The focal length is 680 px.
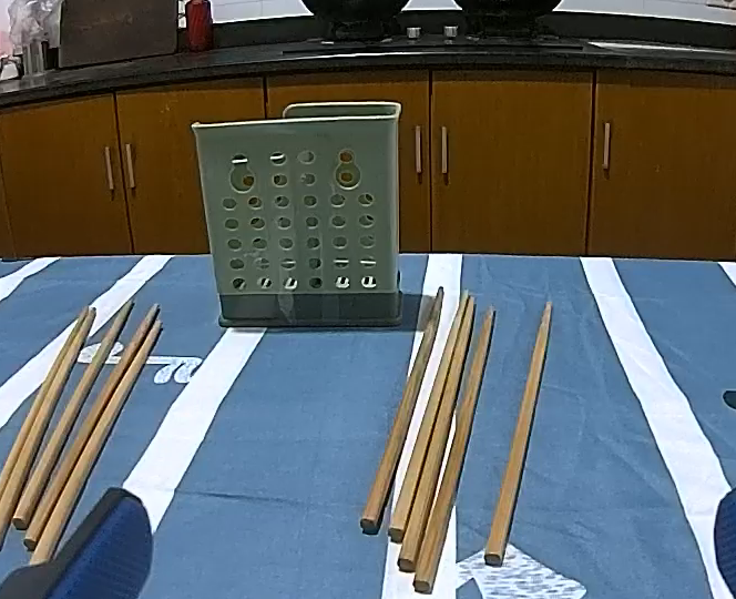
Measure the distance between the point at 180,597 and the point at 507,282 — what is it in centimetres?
36.6

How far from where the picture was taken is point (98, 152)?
157.4 cm

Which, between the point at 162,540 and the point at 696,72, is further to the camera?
the point at 696,72

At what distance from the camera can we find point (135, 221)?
1641 millimetres

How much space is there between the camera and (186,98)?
59.69 inches

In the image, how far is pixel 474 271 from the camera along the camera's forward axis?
0.55 meters

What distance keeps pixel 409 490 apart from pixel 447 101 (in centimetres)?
131.9

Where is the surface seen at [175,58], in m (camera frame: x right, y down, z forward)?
(-0.543, -0.663, 1.758)

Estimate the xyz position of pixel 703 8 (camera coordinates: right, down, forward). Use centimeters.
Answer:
(104.2, -93.4, 183.0)

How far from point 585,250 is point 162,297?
1285mm

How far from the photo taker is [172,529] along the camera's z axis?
0.28 metres

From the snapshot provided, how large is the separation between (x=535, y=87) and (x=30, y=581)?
153.5 centimetres

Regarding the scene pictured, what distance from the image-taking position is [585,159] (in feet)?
4.97

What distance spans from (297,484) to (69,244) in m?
1.58

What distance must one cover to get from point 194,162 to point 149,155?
11.8cm

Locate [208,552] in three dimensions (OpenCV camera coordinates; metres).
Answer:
(-0.068, 0.105, 0.266)

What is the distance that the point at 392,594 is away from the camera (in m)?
0.24

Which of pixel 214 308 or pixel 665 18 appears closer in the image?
pixel 214 308

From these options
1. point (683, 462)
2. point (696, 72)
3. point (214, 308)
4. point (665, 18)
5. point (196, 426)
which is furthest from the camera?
point (665, 18)

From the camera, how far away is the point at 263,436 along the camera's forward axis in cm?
34.6

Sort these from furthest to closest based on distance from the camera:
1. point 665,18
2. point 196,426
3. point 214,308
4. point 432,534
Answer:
point 665,18 → point 214,308 → point 196,426 → point 432,534

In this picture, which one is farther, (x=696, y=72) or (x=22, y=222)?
(x=22, y=222)

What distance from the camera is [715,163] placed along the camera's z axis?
1.48 m
